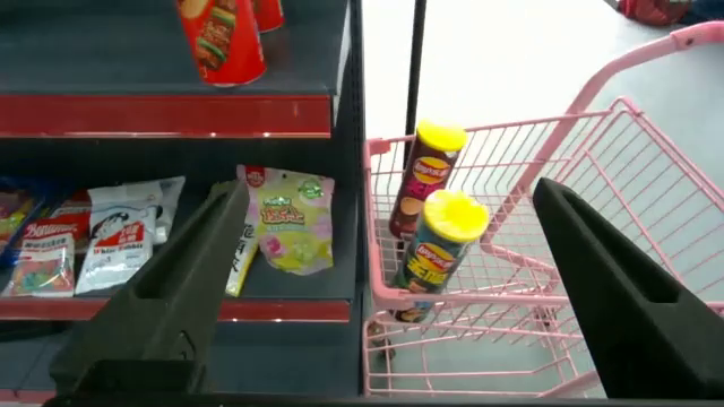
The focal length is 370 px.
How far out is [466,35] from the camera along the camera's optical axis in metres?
2.687

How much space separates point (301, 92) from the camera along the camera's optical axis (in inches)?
14.08

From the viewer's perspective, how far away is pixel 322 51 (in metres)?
0.416

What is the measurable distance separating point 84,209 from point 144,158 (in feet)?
0.526

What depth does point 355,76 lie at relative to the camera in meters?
0.658

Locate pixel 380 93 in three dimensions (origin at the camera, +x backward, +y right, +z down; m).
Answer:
(-2.055, 0.103, -0.611)

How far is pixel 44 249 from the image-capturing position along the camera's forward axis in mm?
714

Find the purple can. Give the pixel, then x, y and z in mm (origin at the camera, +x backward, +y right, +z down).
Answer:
(424,175), at (-534, 89, -41)

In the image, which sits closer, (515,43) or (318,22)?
(318,22)

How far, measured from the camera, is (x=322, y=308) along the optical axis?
676 millimetres

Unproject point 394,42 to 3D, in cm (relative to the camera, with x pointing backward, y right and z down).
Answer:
(-236.1, 20.3, -102.4)

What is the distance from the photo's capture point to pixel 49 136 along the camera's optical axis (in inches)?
14.92

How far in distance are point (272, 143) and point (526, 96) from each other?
191.4cm

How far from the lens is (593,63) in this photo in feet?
8.097

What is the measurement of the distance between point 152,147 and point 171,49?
444 millimetres

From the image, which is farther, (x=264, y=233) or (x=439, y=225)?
(x=264, y=233)

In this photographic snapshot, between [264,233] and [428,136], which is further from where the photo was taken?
[264,233]

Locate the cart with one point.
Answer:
(634, 180)

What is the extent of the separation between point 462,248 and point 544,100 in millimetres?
2147
